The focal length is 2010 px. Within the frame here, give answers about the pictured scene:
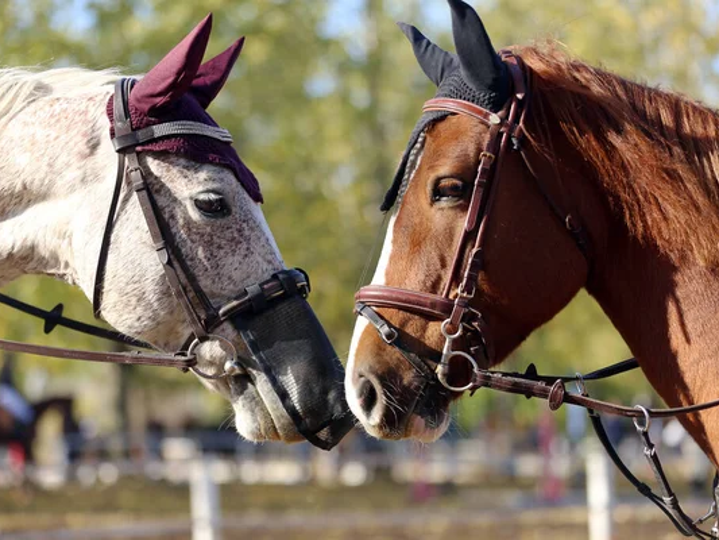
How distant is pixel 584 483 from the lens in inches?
1732

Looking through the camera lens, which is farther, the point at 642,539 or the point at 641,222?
the point at 642,539

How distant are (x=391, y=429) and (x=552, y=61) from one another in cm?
142

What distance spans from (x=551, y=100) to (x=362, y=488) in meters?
33.3

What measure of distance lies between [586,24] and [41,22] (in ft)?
42.0

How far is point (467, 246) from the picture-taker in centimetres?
638

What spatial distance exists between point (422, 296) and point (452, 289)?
10 centimetres

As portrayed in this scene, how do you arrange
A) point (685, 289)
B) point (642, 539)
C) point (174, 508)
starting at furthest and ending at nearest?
point (174, 508) > point (642, 539) > point (685, 289)

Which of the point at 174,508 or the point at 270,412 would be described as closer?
the point at 270,412

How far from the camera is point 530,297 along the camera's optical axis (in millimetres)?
6462

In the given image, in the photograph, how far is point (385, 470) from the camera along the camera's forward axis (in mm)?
45408

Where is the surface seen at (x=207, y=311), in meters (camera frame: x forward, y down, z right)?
(7.45, 0.15, -0.57)

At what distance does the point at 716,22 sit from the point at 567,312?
1179 centimetres

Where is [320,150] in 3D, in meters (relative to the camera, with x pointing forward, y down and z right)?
(38.53, -2.29, -0.75)

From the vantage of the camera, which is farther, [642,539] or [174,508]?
[174,508]

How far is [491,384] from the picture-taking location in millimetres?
6423

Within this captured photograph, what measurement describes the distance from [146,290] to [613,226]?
6.07ft

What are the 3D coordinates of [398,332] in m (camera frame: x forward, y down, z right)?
(6.41, 0.20, 0.12)

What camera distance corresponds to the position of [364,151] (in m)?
41.1

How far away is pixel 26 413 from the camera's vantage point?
40.2 meters

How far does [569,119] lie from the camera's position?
21.5 feet

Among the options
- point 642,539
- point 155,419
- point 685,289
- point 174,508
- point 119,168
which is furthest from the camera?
point 155,419

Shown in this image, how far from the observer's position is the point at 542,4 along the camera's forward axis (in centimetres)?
3638
